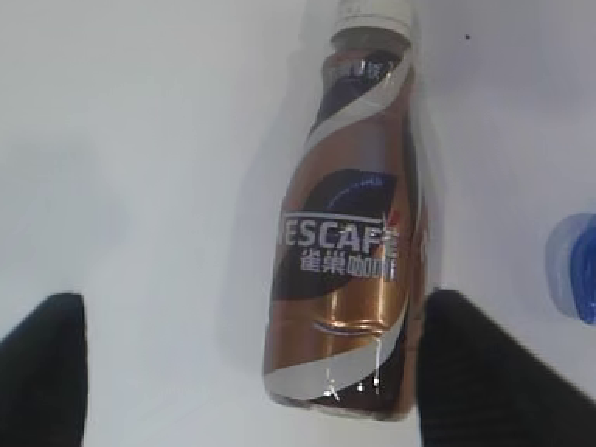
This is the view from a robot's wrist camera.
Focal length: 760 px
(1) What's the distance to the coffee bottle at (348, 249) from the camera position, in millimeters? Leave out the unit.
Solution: 275
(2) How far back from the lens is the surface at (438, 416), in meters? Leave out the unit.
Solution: 0.113
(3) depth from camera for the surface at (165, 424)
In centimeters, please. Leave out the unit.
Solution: 33.3
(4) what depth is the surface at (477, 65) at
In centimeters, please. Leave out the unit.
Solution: 33.4
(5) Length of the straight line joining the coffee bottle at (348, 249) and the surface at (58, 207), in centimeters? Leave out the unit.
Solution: 14.4
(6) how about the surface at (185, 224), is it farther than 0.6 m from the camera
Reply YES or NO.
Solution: NO.
